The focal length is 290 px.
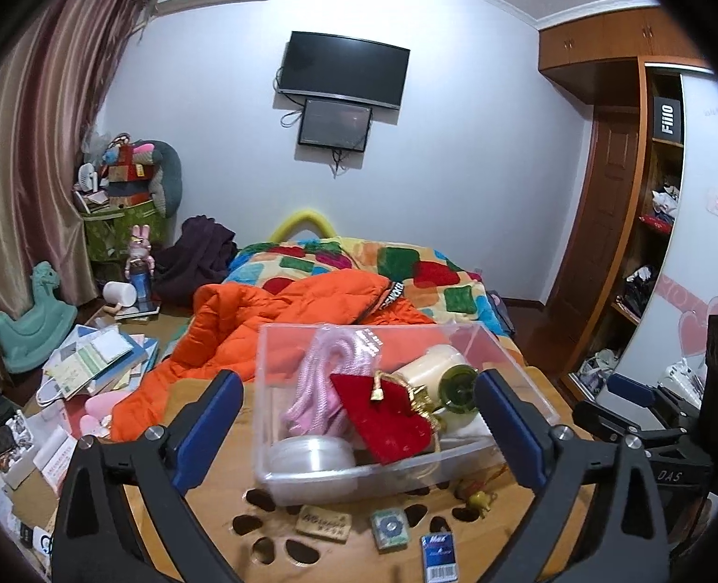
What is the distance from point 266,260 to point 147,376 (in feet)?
1.762

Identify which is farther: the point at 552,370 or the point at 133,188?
the point at 552,370

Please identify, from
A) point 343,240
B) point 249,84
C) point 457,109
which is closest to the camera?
point 343,240

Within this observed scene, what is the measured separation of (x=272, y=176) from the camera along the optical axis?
160.0cm

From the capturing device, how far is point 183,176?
4.832 ft

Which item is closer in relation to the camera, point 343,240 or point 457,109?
point 343,240

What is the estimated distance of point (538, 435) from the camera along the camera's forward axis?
6.3cm

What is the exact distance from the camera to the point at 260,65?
4.117 ft

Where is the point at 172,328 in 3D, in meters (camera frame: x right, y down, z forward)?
(-0.589, 0.118, 0.762)

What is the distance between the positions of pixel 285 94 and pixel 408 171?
0.922 m

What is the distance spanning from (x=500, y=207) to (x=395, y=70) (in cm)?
123.2

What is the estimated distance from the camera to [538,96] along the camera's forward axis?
1489 mm

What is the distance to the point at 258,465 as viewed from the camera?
0.471 feet

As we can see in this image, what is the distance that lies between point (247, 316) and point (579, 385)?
171.3 cm

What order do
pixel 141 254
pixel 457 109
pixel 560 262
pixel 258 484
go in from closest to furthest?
pixel 258 484
pixel 141 254
pixel 457 109
pixel 560 262

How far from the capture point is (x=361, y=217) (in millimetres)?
1812

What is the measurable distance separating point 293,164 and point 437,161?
0.922 meters

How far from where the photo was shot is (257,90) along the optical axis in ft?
4.373

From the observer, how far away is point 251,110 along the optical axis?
1.384 meters

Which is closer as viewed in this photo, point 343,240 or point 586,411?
point 586,411

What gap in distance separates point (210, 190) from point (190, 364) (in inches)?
59.46

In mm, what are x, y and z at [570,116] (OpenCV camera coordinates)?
(1772, -1471, 1562)

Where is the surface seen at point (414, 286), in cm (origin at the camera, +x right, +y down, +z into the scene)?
(18.1, -1.7, 92.2)
